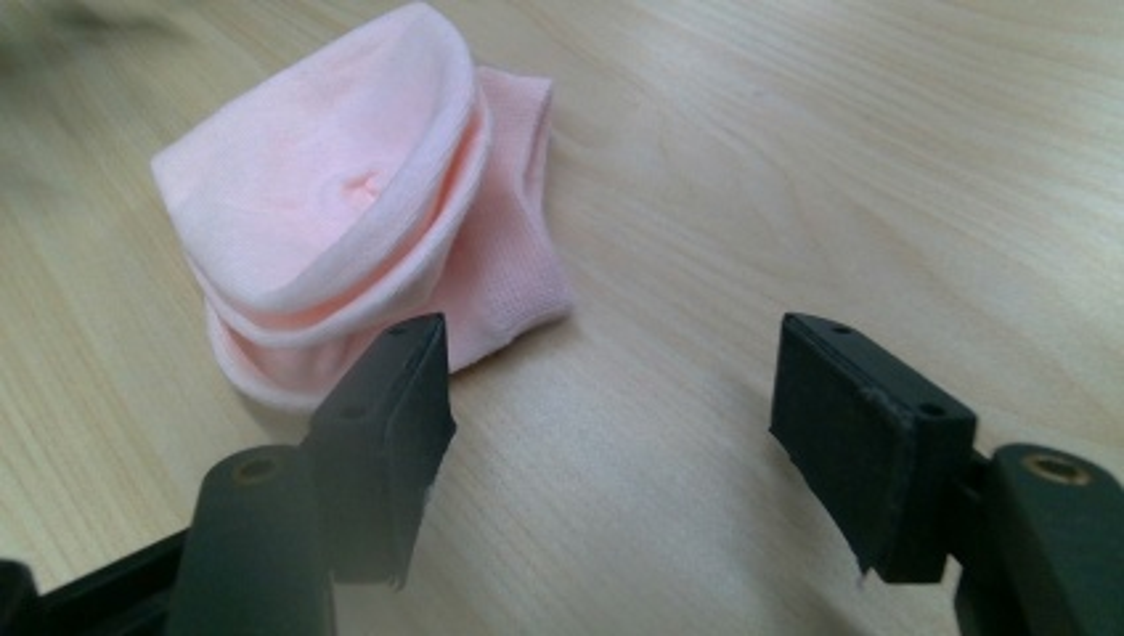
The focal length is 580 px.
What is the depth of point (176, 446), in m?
0.118
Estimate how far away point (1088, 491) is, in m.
0.058
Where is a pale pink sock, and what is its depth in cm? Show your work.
Position in the image: (353, 184)
Edge pixels: (195, 269), (543, 149)
Size in pixels = √((543 − 195)² + (269 − 149)²) = 368 px
Real size ≈ 8.3 cm
Distance = focal length × real size ÷ size in pixels = 580 × 8.3 ÷ 368 = 13.1 cm
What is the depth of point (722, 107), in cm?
16.2
